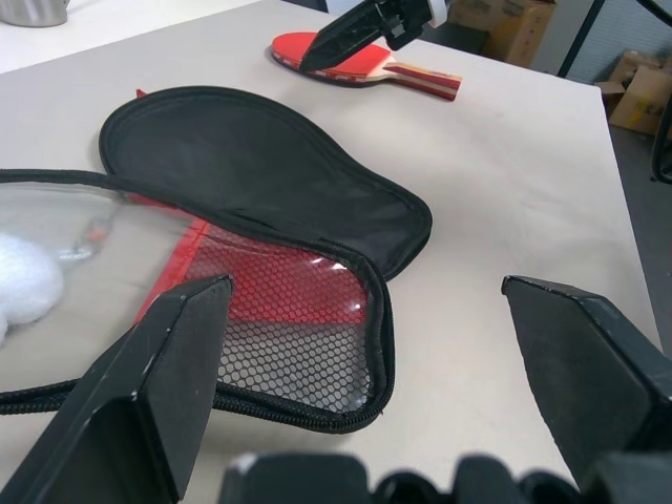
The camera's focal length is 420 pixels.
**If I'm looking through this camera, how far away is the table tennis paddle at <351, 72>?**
500 millimetres

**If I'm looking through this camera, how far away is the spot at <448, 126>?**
449 millimetres

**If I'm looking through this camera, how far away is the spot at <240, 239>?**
244 millimetres

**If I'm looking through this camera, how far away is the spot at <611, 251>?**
325 millimetres

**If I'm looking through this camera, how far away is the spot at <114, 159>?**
299 millimetres

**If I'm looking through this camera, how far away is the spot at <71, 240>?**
247 millimetres

